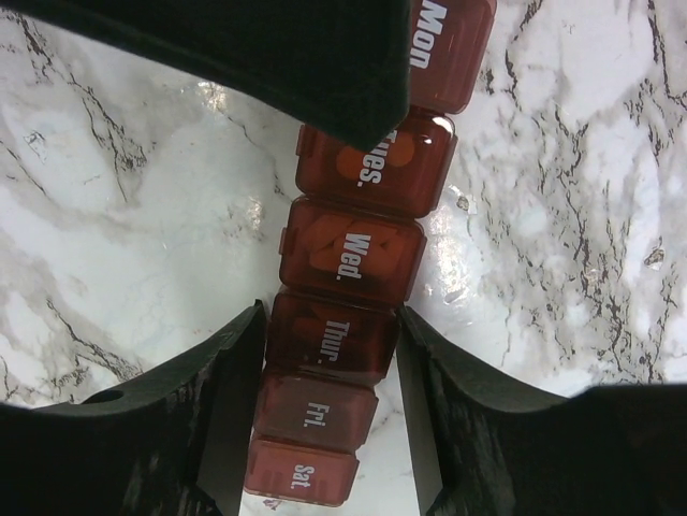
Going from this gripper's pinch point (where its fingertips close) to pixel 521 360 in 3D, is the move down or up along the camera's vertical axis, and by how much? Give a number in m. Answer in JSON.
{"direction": "down", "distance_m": 0.018}

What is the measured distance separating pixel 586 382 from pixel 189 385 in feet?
0.490

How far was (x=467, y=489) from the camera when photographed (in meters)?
0.068

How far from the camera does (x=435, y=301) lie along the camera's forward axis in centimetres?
15.1

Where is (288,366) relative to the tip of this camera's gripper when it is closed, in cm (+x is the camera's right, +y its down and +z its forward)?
(-1.2, 1.4, -1.5)

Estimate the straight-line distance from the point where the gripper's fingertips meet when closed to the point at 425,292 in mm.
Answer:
35

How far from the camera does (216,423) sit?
9.3 centimetres

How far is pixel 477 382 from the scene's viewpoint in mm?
81

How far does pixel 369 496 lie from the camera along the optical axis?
0.609 feet

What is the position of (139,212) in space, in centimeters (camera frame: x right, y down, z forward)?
(-7.0, -1.6, 14.1)

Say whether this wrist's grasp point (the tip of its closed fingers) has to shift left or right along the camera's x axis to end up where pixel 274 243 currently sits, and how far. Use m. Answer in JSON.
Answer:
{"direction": "left", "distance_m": 0.019}

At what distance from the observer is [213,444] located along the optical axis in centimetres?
9.1

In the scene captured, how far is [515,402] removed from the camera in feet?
0.215

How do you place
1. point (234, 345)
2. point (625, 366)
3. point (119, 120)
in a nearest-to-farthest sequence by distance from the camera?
point (234, 345)
point (119, 120)
point (625, 366)

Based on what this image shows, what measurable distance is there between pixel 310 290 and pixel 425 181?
4.5 centimetres

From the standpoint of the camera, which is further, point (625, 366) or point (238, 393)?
point (625, 366)

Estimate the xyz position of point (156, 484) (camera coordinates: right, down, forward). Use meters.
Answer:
(-0.030, 0.035, 0.065)

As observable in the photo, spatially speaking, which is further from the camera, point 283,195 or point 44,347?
point 44,347

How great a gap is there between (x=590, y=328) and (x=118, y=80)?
0.590ft

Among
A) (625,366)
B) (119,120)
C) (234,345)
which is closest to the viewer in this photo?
(234,345)

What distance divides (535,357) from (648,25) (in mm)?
112

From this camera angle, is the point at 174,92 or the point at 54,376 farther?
the point at 54,376

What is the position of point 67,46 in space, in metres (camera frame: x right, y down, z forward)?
(-0.083, -0.063, 0.124)

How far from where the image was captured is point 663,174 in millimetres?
133

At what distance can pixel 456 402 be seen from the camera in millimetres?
71

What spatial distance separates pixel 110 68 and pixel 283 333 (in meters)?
0.096
